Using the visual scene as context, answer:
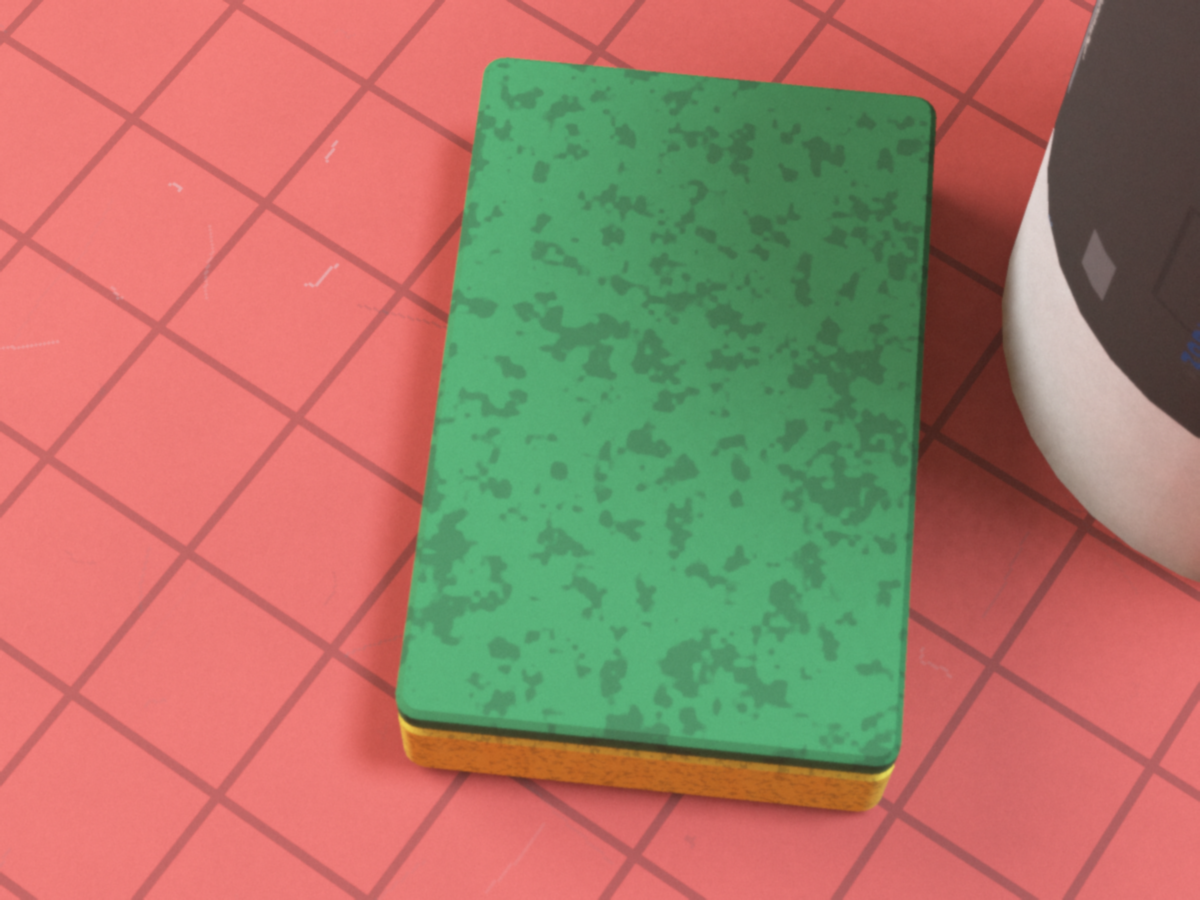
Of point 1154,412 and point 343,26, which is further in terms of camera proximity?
point 343,26

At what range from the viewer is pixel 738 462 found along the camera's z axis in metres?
0.357

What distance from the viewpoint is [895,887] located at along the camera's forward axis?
1.175 feet

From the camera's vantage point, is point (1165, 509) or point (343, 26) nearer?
point (1165, 509)

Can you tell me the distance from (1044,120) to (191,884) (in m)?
0.178

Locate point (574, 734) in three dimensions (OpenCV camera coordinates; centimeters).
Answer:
(-0.3, 3.8, 34.2)

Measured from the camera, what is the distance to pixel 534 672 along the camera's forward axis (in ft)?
1.130

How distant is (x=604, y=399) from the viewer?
1.184ft

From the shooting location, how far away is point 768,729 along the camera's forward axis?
0.342 meters

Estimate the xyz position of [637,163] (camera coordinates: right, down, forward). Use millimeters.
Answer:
(5, -42, 377)

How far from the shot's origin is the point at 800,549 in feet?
1.155

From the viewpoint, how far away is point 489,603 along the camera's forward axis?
348 mm

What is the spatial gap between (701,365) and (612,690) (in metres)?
0.050

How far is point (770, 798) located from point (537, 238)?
0.086 m

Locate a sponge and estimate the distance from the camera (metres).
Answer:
[676,438], 0.359 metres

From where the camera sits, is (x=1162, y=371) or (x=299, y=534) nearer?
(x=1162, y=371)

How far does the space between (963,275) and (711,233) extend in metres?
0.048

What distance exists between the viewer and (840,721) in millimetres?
342
